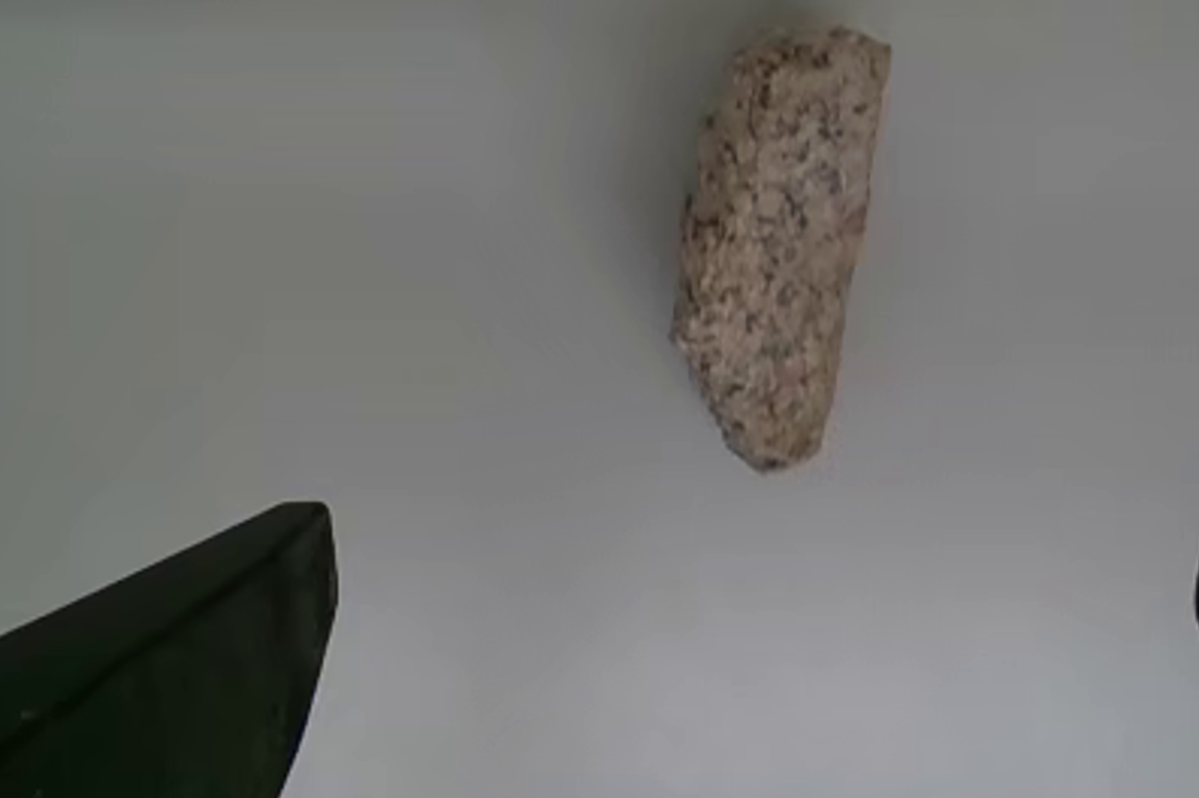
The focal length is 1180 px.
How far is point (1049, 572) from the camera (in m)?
0.212
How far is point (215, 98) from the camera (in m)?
0.178
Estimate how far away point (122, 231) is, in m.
0.180
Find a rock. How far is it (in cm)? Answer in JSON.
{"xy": [774, 216], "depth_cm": 16.0}
